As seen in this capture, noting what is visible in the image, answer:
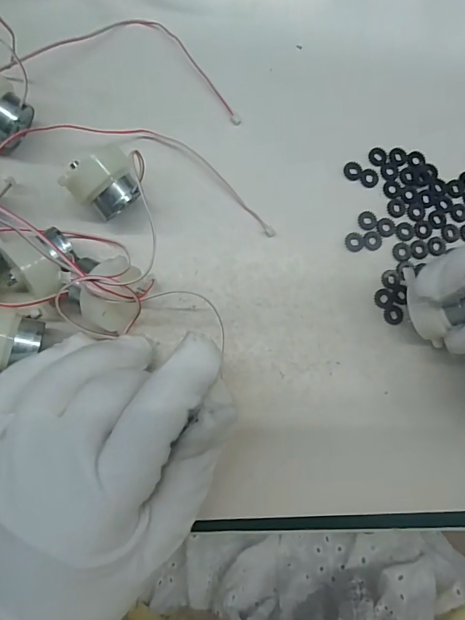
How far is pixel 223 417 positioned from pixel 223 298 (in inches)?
3.01

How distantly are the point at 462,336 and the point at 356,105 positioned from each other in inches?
5.66

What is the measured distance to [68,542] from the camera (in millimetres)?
142

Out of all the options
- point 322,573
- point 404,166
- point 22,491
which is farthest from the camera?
point 322,573

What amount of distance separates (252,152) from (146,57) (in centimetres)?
7.8

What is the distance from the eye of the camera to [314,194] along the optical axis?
9.04 inches

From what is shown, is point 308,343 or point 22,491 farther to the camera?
point 308,343

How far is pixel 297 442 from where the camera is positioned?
21.2 centimetres

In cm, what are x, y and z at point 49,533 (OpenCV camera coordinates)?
(-6.3, 7.7, 14.2)

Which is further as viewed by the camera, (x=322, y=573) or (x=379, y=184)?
(x=322, y=573)

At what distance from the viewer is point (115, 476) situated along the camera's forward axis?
0.14 metres

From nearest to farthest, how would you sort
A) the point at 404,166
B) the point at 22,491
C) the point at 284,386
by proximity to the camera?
the point at 22,491, the point at 284,386, the point at 404,166

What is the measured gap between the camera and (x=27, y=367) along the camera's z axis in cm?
17.4

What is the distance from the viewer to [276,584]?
344 millimetres

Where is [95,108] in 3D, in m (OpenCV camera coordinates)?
(-0.073, -0.108, 0.219)

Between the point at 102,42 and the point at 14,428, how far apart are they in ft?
0.67

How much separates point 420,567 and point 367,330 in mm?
219

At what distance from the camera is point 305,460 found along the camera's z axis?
0.693 feet

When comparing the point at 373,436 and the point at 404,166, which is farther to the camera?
the point at 404,166

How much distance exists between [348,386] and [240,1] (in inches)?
8.92

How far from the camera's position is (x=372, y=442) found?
214mm

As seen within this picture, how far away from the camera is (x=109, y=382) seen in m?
0.17

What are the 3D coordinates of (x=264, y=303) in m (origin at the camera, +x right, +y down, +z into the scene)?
(0.017, -0.003, 0.220)
